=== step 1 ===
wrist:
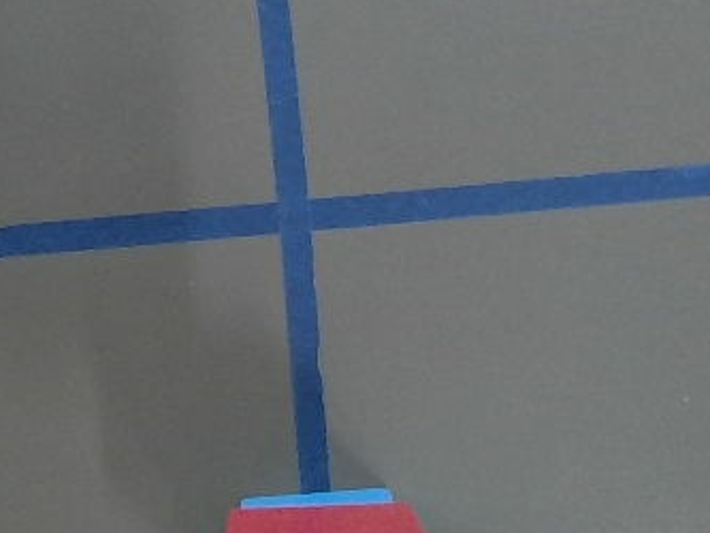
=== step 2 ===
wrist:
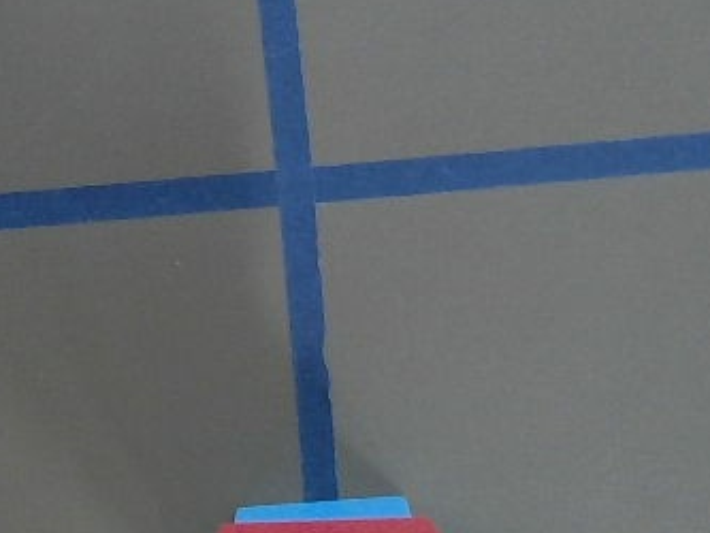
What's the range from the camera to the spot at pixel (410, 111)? about 27.2 cm
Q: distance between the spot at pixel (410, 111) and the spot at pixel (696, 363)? about 10.7 cm
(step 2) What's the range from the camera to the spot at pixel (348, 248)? about 27.4 cm
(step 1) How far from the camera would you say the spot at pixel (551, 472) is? about 32.4 cm
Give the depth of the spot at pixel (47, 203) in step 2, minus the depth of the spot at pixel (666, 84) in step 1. -4.7 cm
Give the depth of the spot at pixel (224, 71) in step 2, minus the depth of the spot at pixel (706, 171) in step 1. -5.1 cm
